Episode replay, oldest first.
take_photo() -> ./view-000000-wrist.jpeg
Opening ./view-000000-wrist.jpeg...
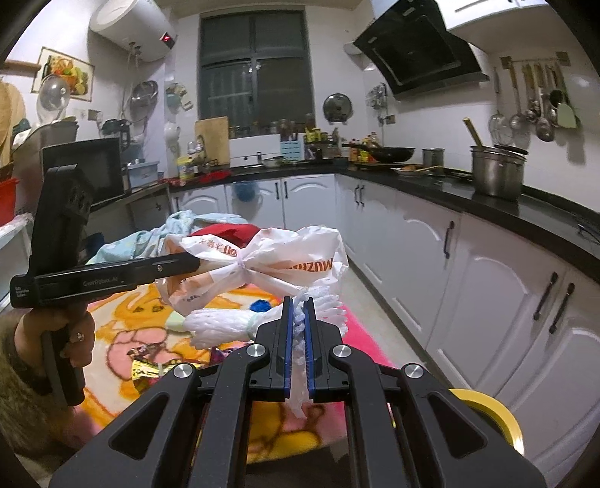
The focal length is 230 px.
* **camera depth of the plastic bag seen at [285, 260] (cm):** 17
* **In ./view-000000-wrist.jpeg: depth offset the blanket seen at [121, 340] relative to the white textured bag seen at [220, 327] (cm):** 19
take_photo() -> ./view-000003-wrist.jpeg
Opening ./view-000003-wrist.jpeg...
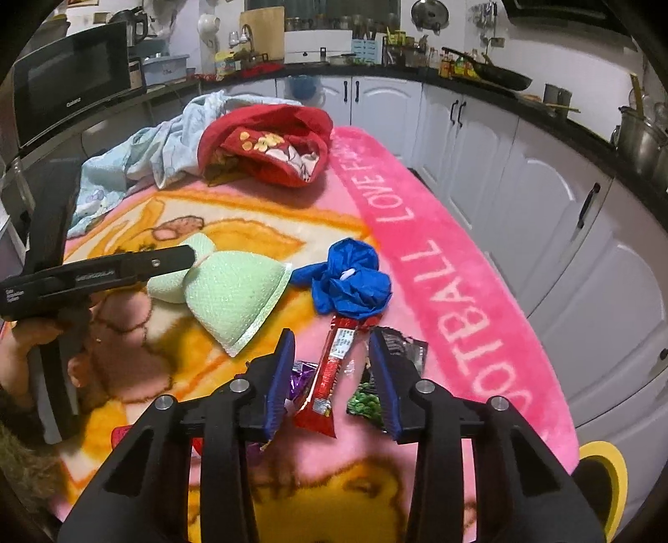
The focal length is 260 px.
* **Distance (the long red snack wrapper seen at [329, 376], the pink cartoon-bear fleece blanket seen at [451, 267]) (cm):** 18
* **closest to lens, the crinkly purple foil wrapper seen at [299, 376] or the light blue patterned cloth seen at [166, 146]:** crinkly purple foil wrapper
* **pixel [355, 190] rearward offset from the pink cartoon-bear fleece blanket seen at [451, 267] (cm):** 10
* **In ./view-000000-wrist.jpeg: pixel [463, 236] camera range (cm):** 59
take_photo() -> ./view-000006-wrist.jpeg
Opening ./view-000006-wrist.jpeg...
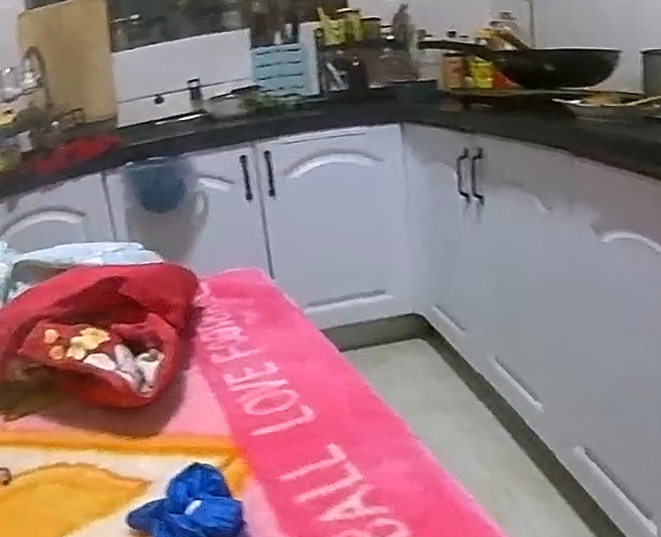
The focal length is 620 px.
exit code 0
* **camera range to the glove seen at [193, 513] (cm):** 35
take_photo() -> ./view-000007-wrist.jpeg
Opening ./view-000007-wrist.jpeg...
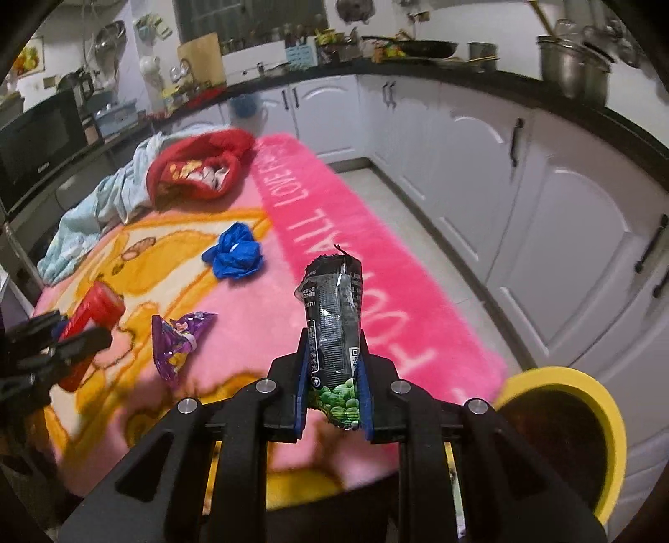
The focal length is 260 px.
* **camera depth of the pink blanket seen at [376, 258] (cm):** 26
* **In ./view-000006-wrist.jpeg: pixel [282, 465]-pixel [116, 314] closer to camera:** pixel [282, 465]
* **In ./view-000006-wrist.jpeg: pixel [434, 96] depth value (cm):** 182
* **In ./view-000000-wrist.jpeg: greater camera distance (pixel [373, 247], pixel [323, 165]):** pixel [323, 165]
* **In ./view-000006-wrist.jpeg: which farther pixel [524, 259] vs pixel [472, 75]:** pixel [472, 75]
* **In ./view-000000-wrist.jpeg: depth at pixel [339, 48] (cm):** 179
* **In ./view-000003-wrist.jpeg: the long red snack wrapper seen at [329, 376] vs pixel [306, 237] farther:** pixel [306, 237]
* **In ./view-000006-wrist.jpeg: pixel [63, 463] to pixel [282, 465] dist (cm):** 19
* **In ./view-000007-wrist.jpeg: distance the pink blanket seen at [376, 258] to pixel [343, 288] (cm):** 16
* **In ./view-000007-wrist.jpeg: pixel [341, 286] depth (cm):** 10
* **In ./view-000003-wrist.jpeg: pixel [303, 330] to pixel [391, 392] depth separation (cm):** 12
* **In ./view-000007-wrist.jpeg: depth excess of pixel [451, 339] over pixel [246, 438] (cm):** 13
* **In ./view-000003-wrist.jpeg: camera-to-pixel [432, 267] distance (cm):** 25
